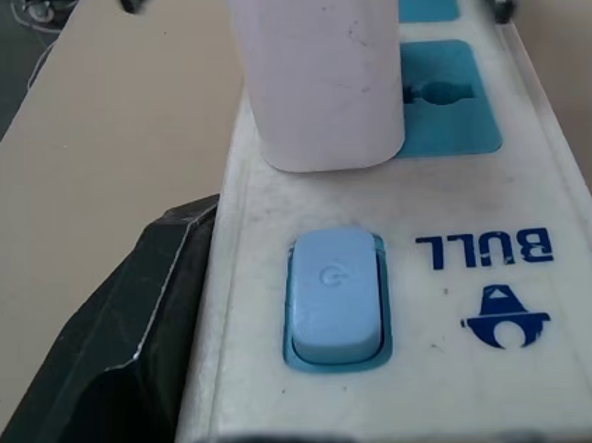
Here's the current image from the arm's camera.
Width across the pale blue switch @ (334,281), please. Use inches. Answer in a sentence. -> To grasp the pale blue switch @ (334,281), the gripper must open about 0.4 inches.
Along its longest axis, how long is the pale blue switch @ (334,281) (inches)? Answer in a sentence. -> In the real world, the longest dimension of the pale blue switch @ (334,281) is about 0.7 inches.
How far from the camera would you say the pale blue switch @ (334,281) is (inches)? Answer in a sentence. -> The pale blue switch @ (334,281) is at a depth of 2.7 inches.
